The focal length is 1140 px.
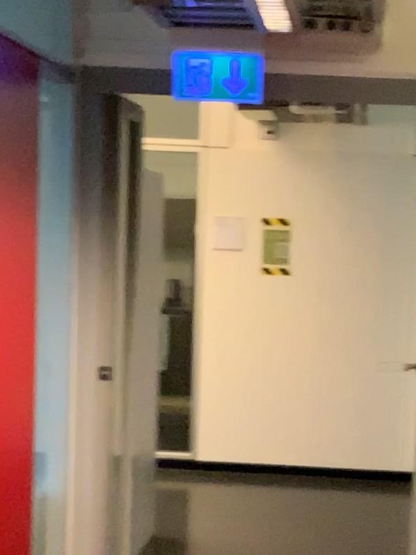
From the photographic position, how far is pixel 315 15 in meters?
3.44

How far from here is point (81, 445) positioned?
4126mm

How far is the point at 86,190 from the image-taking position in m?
4.14

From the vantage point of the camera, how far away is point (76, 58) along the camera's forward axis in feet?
13.7

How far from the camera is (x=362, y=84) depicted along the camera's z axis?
4.09 m

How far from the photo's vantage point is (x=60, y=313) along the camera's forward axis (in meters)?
3.87

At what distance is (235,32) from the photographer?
12.7 ft
